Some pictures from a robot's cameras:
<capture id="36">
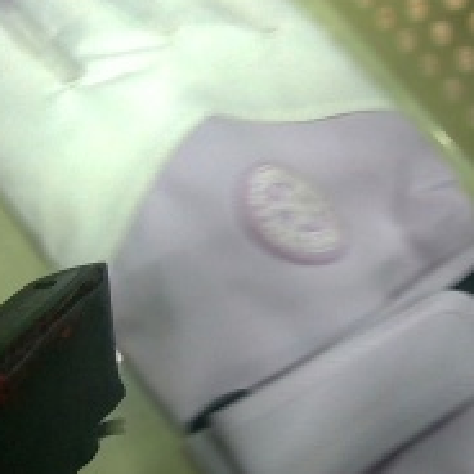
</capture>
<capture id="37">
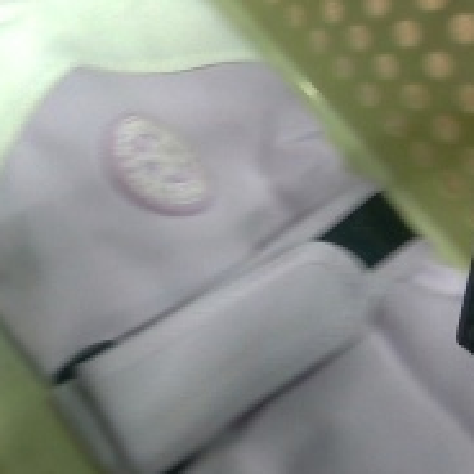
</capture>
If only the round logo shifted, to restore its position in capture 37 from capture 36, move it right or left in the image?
left

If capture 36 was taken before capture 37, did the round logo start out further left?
no

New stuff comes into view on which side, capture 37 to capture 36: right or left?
left

